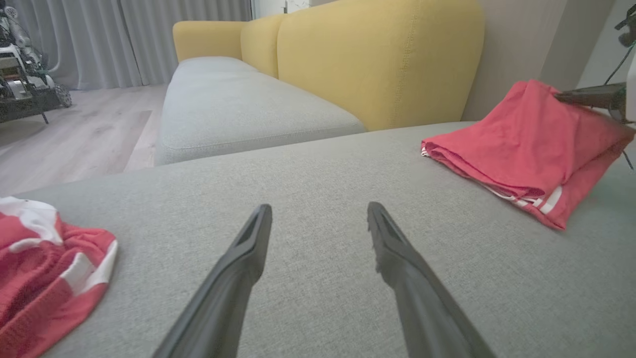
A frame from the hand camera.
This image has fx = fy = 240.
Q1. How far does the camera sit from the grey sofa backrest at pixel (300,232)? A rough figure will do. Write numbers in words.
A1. Grey sofa backrest not found.

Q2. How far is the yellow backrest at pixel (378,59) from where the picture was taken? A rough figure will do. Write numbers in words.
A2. Sixty-seven centimetres.

